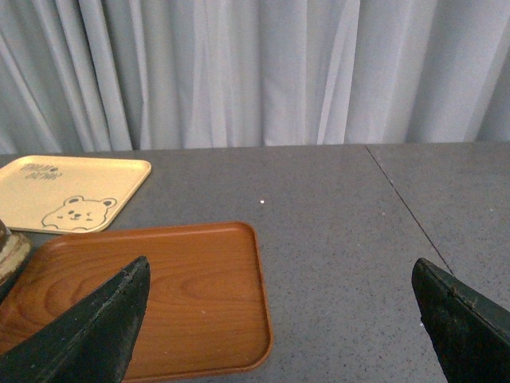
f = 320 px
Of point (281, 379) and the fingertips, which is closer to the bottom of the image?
Point (281, 379) is nearer the bottom of the image than the fingertips.
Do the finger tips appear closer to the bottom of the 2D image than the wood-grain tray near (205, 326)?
No.
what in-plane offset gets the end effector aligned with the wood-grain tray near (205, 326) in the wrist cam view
Jog 0.062 metres left and 0.225 metres down.
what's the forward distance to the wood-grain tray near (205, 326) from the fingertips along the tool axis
Around 0.149 metres to go.
